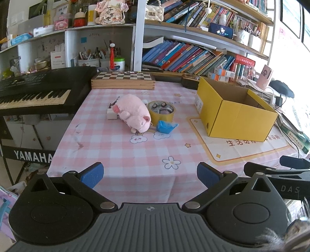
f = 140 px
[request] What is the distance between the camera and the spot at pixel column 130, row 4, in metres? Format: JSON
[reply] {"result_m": 0.539}
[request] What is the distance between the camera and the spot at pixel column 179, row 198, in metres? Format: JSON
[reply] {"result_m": 0.329}
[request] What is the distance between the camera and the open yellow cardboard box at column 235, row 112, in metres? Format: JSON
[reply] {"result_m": 0.335}
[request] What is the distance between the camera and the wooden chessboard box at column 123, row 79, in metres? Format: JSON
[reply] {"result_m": 0.591}
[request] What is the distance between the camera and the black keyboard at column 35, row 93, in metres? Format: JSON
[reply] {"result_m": 0.505}
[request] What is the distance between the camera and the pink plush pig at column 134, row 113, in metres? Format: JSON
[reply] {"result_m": 0.349}
